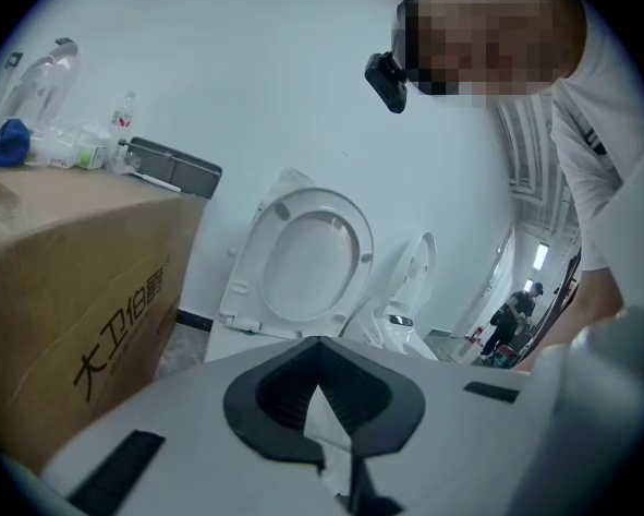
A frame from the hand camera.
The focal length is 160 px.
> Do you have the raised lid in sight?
Yep.
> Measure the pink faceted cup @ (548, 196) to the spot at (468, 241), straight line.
There isn't a pink faceted cup in this view.
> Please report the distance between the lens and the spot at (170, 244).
That's 33.7 centimetres.
